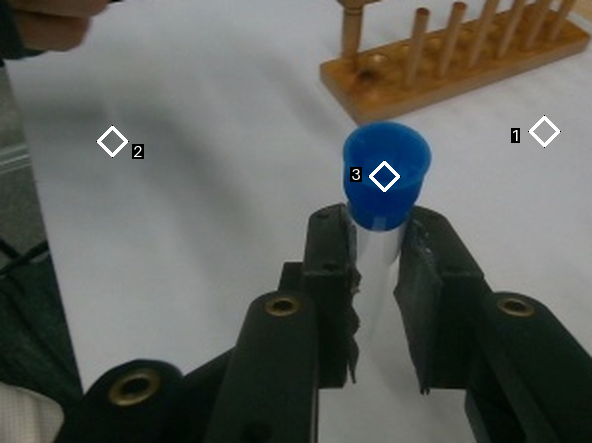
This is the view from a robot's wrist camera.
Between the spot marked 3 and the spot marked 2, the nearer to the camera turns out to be the spot marked 3.
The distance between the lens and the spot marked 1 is 30.0cm.
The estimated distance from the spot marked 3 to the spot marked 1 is 29.1cm.
